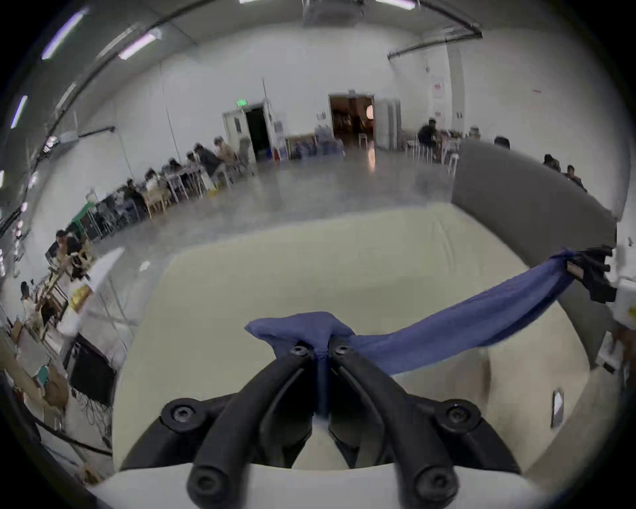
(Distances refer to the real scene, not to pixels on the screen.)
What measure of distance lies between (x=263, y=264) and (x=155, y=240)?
9.973 ft

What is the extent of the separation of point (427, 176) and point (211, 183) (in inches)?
185.74

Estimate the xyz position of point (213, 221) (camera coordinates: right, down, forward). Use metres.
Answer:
(-1.608, -0.511, 2.574)

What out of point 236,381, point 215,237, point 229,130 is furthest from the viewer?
point 229,130

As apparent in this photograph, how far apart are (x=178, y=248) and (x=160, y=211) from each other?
3.065 m

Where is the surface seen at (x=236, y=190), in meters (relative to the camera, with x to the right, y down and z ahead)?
(-1.764, -1.389, 3.668)

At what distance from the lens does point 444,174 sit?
341.2 cm

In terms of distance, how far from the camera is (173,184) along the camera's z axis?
372.0 cm

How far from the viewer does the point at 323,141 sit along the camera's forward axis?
5.163 metres

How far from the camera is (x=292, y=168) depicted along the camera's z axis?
4.591 m

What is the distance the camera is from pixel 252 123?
5.027 metres

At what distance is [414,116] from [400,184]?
17.520ft

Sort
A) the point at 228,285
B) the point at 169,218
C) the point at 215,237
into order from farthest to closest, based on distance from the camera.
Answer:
the point at 169,218
the point at 215,237
the point at 228,285

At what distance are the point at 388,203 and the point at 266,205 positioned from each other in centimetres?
178.2

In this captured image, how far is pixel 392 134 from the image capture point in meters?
5.043

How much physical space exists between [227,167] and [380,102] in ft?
16.894

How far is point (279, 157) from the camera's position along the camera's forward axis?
5693mm

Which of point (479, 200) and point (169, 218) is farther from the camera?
point (169, 218)

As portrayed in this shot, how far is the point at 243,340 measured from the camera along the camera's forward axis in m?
0.549

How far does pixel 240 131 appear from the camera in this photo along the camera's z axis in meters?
5.042

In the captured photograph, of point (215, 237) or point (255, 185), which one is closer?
point (215, 237)

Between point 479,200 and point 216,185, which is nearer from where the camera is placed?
point 479,200

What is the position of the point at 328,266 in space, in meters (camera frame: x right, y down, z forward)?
(0.040, 0.046, 0.779)
